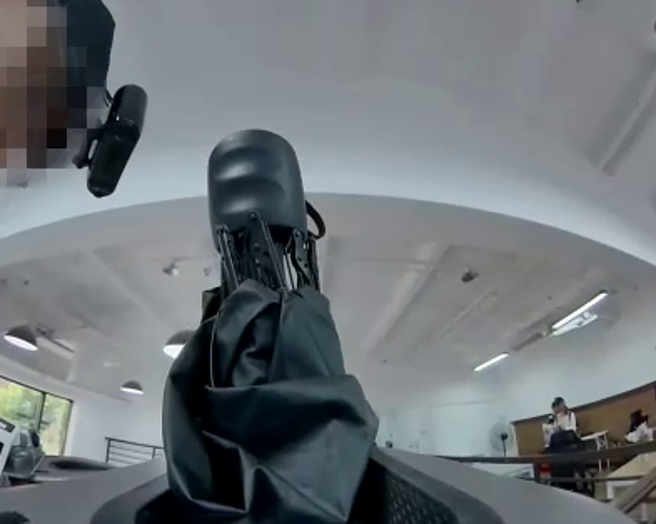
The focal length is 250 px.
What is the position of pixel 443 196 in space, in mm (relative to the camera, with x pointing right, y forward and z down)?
(486, 1053, -291)

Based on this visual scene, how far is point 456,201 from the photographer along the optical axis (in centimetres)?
104.4

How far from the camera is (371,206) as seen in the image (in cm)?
103.3

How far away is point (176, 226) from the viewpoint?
3.378 ft

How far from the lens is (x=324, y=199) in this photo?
100.3 centimetres

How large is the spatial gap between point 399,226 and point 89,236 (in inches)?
58.81

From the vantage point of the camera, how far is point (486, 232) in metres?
1.14

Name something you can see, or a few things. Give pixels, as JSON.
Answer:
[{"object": "umbrella", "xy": [267, 413]}]

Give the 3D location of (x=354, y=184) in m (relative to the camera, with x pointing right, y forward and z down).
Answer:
(0.107, 1.021, -0.310)

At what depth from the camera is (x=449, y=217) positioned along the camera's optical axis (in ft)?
3.55

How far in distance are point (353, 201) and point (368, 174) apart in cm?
16.9

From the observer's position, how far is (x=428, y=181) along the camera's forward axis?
1121 mm

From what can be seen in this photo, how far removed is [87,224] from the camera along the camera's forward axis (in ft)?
3.05
